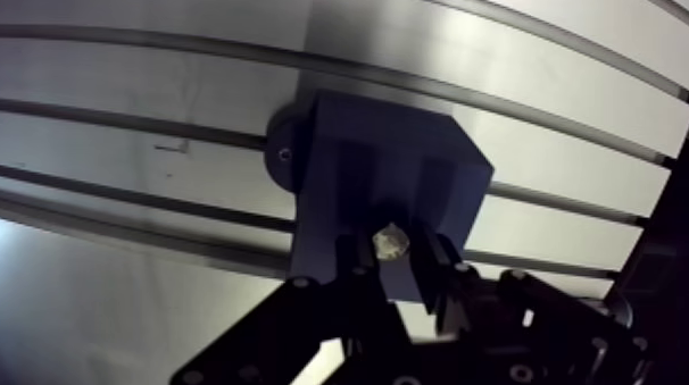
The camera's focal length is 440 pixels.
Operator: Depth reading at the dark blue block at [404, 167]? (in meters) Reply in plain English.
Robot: The camera is separated from the dark blue block at [404, 167] by 0.171 m.
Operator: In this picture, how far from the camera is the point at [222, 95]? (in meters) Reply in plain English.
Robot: The distance between the lens and the point at [222, 95] is 0.223 m.
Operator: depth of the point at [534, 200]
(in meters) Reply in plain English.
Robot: In this image, the depth of the point at [534, 200] is roughly 0.266 m.
